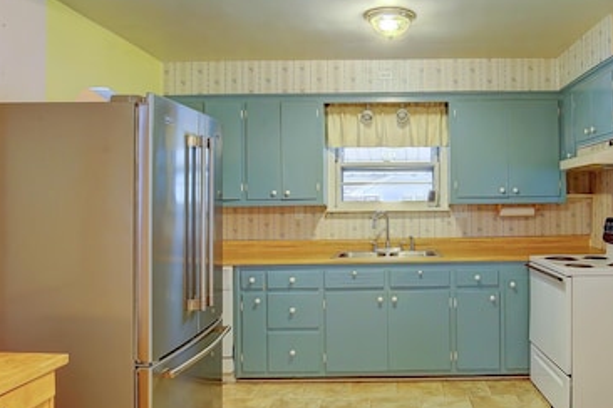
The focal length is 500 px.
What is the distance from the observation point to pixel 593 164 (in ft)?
9.98

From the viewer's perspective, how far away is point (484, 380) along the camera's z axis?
11.6 ft

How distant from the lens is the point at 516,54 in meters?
3.77

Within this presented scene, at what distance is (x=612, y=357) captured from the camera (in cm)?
269

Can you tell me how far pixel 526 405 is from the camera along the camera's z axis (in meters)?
3.06

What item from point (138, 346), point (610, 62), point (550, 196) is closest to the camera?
point (138, 346)

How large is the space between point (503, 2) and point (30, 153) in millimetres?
2468

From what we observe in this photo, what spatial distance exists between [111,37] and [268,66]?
1146 mm

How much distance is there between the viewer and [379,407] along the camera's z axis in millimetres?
3221

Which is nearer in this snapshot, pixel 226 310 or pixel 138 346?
pixel 138 346

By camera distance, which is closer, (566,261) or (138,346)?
(138,346)

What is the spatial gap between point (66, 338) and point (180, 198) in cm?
70

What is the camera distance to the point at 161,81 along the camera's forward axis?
4.37 meters

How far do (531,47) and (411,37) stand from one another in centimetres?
97

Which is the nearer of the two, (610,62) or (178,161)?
(178,161)

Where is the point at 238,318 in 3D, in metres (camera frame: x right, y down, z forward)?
(-0.47, 0.84, 3.85)

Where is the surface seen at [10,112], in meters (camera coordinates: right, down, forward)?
(-1.15, -0.37, 2.25)

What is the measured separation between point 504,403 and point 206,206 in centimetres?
224

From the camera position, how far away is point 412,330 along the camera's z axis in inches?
143

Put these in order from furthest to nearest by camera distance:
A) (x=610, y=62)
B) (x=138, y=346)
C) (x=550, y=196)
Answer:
(x=550, y=196) → (x=610, y=62) → (x=138, y=346)

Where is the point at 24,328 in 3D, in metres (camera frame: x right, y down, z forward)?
(-1.08, 0.49, 2.23)

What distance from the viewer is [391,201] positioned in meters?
4.25

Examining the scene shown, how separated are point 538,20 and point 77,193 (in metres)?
2.75
